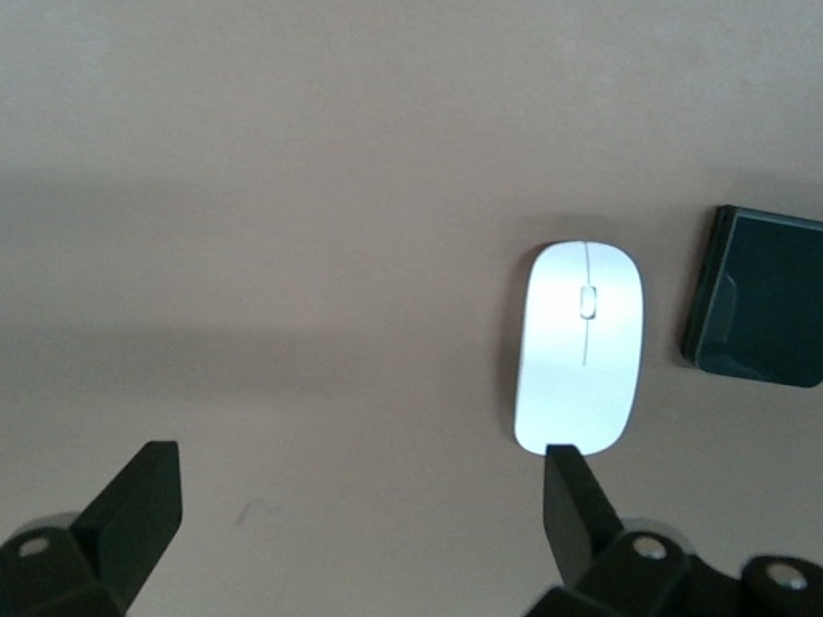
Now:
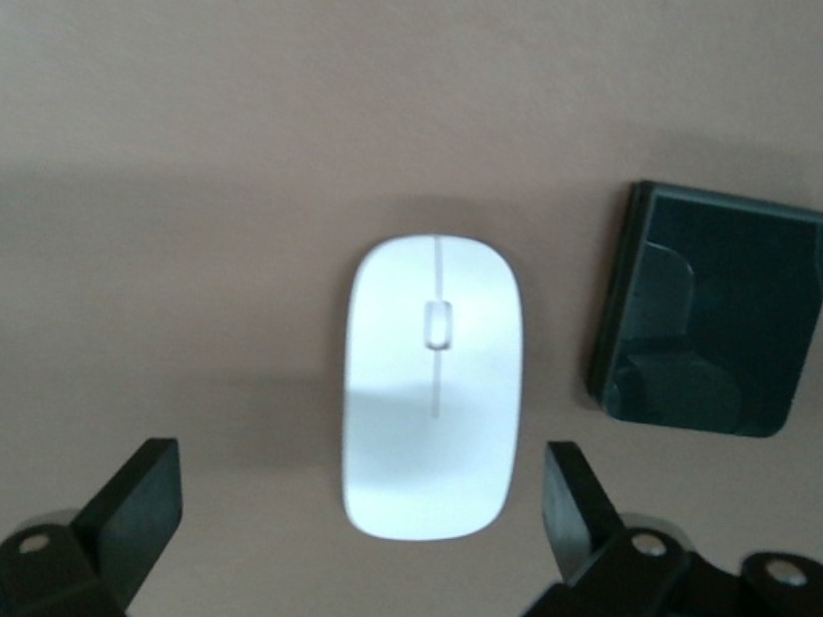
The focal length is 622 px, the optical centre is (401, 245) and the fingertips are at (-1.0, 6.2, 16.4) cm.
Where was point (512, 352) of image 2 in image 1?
[637, 324]
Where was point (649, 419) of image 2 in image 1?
[727, 372]
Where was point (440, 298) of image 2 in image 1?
[589, 284]
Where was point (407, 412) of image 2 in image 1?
[565, 362]
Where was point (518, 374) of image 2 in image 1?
[640, 340]
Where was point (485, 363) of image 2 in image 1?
[619, 330]
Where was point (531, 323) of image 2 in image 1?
[647, 304]
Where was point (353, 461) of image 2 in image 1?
[525, 397]
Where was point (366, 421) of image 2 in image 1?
[536, 369]
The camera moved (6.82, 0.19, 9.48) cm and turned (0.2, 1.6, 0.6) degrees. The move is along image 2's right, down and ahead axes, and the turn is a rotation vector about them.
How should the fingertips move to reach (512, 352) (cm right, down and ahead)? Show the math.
In image 1: (637, 324)
Lens distortion: small
Without the rotation = (637, 324) rotated by (-0.2, -1.6, -0.6) degrees = (618, 323)
Parallax in x = 618 - 512 = 106 px
Pixels from centre = 618 - 401 = 217 px
Depth = (focal length · move right - pixels from centre · move ahead) / parallax = (622 · 6.82 - 217 · 9.48) / 106 = (4242.04 - 2057.16) / 106 = 2184.88 / 106 = 20.6 cm
Right of the camera = (x - centre x) · depth / focal length = (512 - 401) · 20.6 / 622 = 3.7 cm
Down from the camera = (y - centre y) · depth / focal length = (352 - 245) · 20.6 / 622 = 3.5 cm
Offset = (right, down, depth) - fingertips = (3.7, 3.5, 20.6) - (-1.0, 6.2, 16.4) = (4.7, -2.7, 4.2) cm
Between the fingers? no
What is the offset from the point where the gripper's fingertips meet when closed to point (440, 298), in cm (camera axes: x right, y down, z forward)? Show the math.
In image 1: (589, 284)
Lens distortion: small
Without the rotation = (589, 284) rotated by (-0.2, -1.6, -0.6) degrees = (571, 284)
Parallax in x = 571 - 440 = 131 px
Pixels from centre = 571 - 401 = 170 px
Depth = (focal length · move right - pixels from centre · move ahead) / parallax = (622 · 6.82 - 170 · 9.48) / 131 = (4242.04 - 1611.6) / 131 = 2630.44 / 131 = 20.1 cm
Right of the camera = (x - centre x) · depth / focal length = (440 - 401) · 20.1 / 622 = 1.3 cm
Down from the camera = (y - centre y) · depth / focal length = (298 - 245) · 20.1 / 622 = 1.7 cm
Offset = (right, down, depth) - fingertips = (1.3, 1.7, 20.1) - (-1.0, 6.2, 16.4) = (2.3, -4.5, 3.7) cm
Between the fingers? no
